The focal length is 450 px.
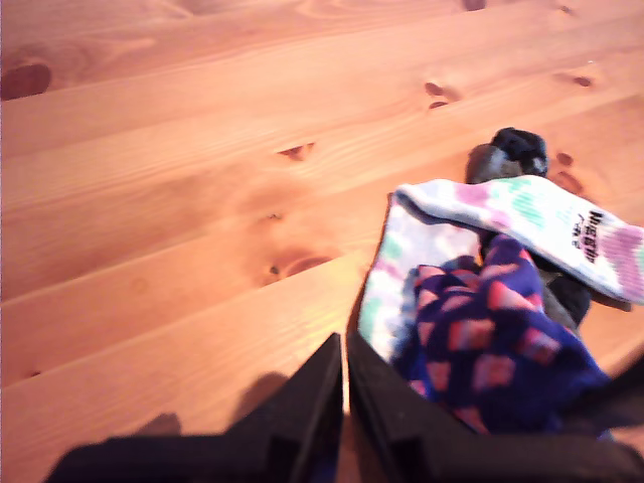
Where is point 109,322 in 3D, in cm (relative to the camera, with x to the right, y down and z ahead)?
(-13.2, 4.3, 27.1)

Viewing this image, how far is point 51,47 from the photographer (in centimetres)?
34.0

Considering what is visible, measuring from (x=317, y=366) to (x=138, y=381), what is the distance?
0.635 feet

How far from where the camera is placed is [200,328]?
280mm

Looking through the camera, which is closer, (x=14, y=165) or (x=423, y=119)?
(x=14, y=165)

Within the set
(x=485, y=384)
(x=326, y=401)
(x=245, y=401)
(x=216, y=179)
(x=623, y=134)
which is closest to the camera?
(x=326, y=401)

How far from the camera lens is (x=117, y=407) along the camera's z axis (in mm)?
254

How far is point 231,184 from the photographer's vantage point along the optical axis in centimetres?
32.4

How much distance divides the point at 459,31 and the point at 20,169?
391 millimetres

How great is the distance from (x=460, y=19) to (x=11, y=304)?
446 mm

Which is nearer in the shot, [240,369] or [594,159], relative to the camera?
[240,369]

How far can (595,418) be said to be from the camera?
0.17 metres

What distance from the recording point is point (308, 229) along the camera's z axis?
322mm

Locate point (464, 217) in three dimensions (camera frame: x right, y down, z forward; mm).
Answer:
(94, -23, 326)

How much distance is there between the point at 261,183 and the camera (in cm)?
32.9

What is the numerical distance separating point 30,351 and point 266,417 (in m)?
0.23

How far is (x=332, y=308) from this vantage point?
0.30 metres

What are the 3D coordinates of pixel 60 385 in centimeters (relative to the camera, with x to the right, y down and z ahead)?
(-15.0, 7.5, 25.2)

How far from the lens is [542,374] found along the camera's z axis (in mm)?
198

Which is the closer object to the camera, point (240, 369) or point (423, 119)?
point (240, 369)

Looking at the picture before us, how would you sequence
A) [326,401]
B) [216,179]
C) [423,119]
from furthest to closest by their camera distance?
[423,119]
[216,179]
[326,401]

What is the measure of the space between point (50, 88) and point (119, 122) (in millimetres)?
55

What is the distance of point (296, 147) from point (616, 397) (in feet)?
0.86
